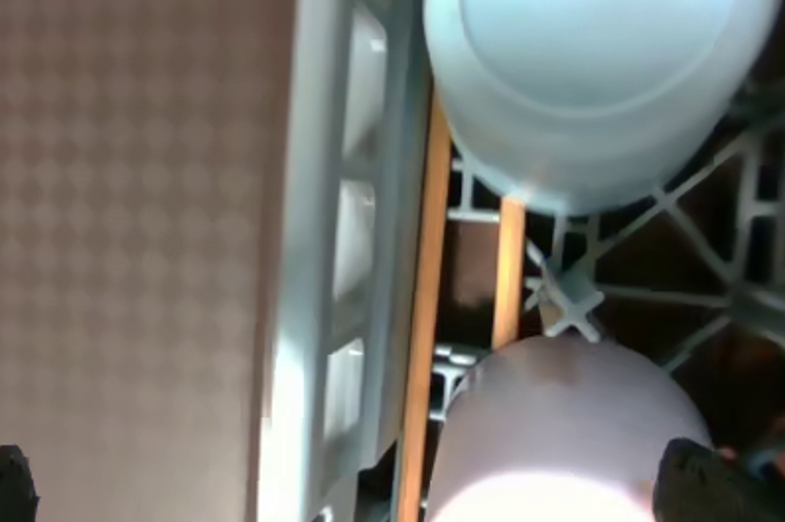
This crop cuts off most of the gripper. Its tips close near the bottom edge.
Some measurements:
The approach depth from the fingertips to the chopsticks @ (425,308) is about 10.9 centimetres.
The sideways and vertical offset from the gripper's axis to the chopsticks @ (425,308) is 3.0 centimetres to the right and 2.7 centimetres down.
